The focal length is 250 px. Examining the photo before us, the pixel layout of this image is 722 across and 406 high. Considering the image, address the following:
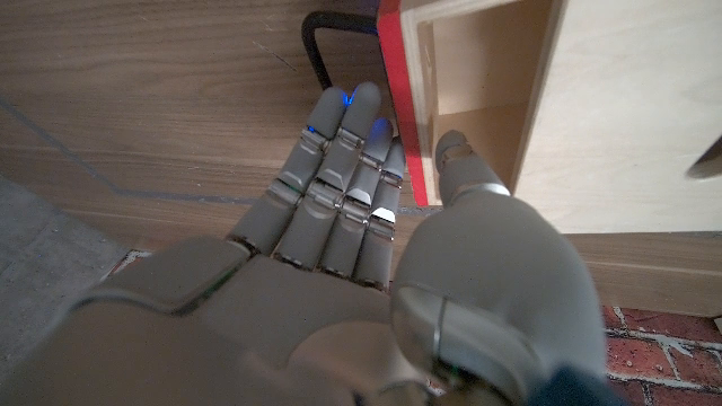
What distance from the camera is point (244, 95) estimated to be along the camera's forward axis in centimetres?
24.1

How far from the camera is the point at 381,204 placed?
12.3 centimetres

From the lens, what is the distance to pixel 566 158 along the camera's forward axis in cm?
11.4

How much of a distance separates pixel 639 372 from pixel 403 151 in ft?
2.10

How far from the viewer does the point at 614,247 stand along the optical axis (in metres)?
0.34

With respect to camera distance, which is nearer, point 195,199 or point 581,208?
point 581,208

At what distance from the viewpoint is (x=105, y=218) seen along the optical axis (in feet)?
1.72

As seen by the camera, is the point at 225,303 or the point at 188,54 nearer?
the point at 225,303

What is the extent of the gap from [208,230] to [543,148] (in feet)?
1.80

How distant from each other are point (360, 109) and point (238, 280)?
0.08 meters

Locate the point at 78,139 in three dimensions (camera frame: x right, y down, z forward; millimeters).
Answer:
(-382, -89, 333)

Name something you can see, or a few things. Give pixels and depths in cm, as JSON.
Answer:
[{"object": "red-fronted drawer", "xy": [474, 102], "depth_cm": 17.9}]

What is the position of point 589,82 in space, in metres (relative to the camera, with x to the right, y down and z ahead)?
(0.079, -0.042, 0.088)

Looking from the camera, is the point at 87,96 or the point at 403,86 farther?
the point at 87,96

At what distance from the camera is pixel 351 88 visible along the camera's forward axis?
0.716ft

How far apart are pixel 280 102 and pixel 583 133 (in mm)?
230

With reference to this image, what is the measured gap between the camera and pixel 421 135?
0.11m

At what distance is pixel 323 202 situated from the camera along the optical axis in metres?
0.11
